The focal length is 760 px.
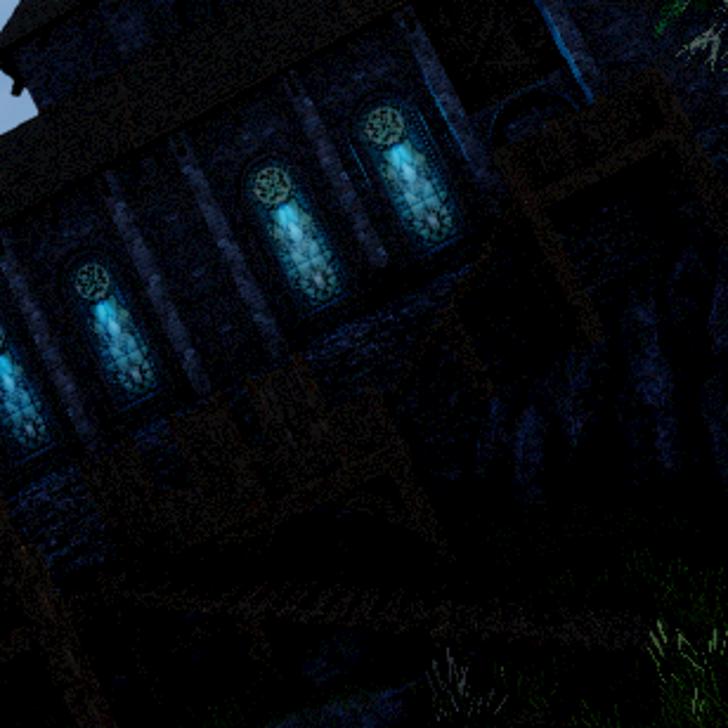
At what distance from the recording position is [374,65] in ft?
58.8

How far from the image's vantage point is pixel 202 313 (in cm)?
1820

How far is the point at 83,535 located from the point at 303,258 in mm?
8237

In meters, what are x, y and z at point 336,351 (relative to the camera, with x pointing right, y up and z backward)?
(-0.60, 0.28, -17.10)

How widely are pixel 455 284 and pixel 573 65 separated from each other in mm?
5568

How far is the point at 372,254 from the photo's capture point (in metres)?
17.3

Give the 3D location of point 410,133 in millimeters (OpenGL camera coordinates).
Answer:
(1090, 5372, -17814)

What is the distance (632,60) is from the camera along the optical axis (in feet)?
56.2

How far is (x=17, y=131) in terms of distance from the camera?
20619 millimetres

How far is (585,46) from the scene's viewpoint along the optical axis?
664 inches

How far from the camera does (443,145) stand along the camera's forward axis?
17.6 metres

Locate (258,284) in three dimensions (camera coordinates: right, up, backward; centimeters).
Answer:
(-245, 184, -1782)

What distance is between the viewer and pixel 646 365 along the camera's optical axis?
49.1ft

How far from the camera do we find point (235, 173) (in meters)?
18.3
